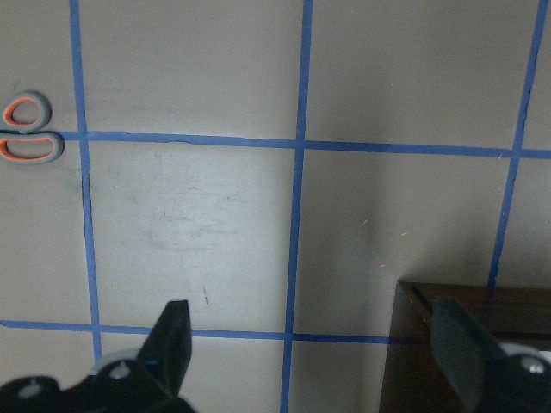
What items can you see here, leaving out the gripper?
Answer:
A pair of scissors' handles and part of a dark brown box-like object are on a pale surface marked with blue lines.
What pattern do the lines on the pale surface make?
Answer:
A blue grid
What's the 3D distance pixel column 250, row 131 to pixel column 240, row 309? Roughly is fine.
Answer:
Looks like 8 inches.
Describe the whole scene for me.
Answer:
The camera looks down on a pale, slightly scuffed surface divided into sections by blue lines. Grey and orange scissor handles poke in from the left, and a dark brown box-like object with something white in it sits at the lower right. Two black gripper fingers reach in from the bottom corners, and most of the surface between them is empty.
